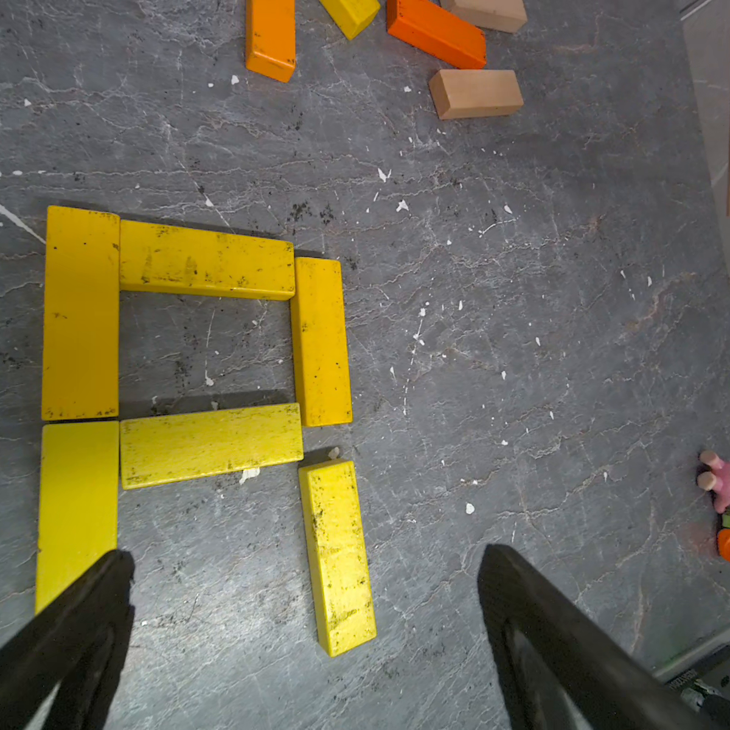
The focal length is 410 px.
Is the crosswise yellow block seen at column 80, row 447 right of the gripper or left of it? left
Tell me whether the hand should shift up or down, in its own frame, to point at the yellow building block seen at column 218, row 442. down
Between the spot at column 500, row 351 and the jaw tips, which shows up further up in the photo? the spot at column 500, row 351
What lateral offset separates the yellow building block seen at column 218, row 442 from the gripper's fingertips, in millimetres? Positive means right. -44
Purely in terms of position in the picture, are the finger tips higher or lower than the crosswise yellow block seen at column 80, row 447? lower
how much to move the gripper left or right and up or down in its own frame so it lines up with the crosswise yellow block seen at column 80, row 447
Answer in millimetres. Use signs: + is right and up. -98, -27
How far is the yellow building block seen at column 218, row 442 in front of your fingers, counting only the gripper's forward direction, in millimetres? 98
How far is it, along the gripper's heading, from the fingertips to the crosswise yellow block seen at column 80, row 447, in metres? 0.077
